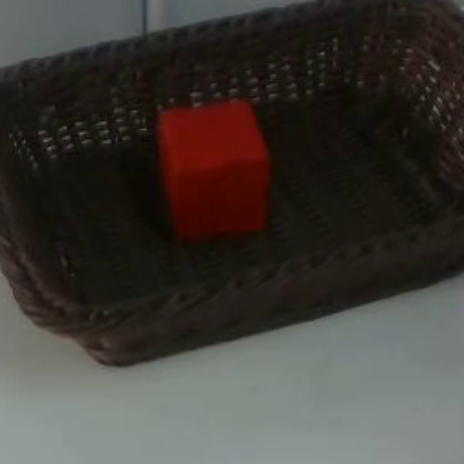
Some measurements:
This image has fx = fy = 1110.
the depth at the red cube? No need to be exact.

Its depth is about 56 cm.

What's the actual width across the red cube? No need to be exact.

Close to 5 cm.

